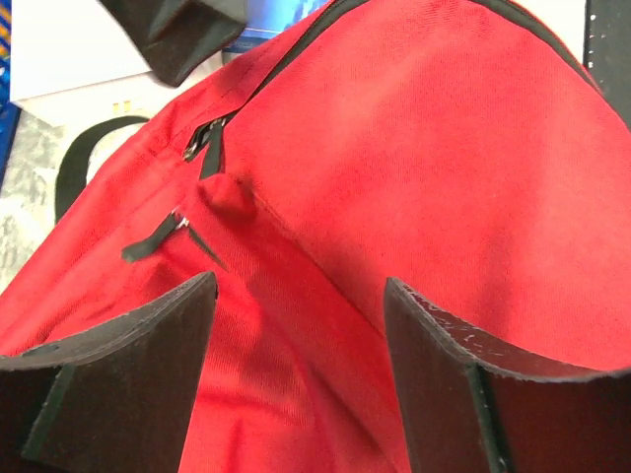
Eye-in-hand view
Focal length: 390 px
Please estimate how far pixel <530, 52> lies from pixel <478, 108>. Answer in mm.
Straight line: 39 millimeters.

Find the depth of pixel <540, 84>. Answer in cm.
Roughly 21.1 centimeters from the viewpoint.

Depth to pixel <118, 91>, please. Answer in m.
Its depth is about 0.307 meters.

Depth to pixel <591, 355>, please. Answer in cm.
It's 20.0 centimeters away.

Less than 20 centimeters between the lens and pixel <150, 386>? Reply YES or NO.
YES

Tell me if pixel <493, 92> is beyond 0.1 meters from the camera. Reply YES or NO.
YES

